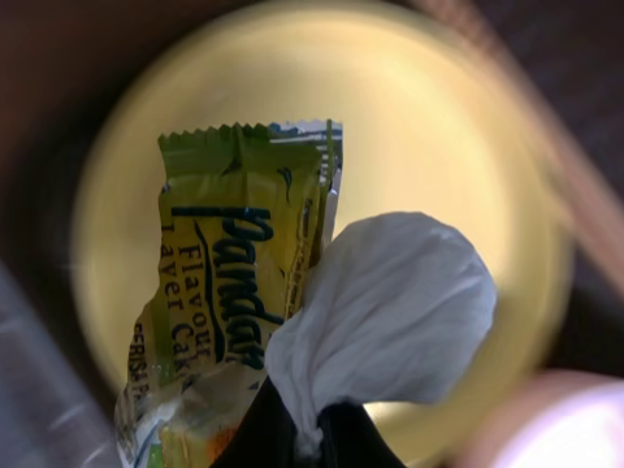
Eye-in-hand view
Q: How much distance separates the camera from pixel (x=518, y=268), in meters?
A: 0.178 m
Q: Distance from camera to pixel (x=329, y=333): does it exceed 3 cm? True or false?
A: true
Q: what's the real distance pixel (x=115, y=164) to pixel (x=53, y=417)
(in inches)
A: 4.2 in
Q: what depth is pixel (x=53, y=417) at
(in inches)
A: 6.5 in
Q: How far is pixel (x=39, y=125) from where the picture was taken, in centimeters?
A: 16.7 cm
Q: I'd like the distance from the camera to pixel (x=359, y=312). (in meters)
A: 0.073 m
